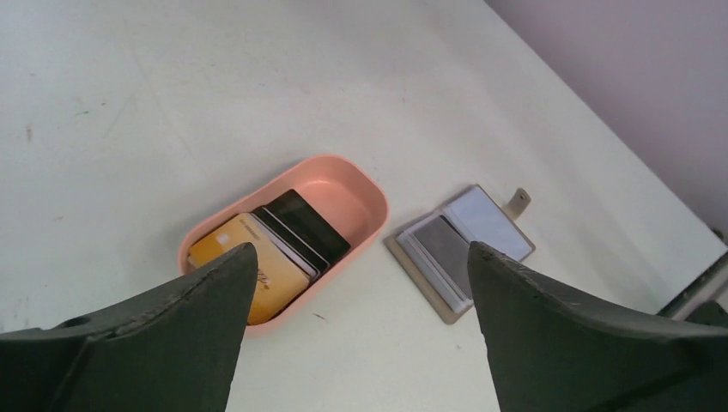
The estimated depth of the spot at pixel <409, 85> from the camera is 544 mm.
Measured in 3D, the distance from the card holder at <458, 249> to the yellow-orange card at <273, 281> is 193 mm.
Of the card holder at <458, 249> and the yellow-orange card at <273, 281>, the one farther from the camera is the card holder.
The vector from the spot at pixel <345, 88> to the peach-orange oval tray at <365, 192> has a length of 192 mm.
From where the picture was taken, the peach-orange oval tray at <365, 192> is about 378 mm away.
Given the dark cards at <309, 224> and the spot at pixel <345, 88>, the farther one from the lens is the spot at pixel <345, 88>.
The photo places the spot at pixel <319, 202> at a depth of 384 mm.
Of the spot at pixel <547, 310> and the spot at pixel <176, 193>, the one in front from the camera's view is the spot at pixel <547, 310>.
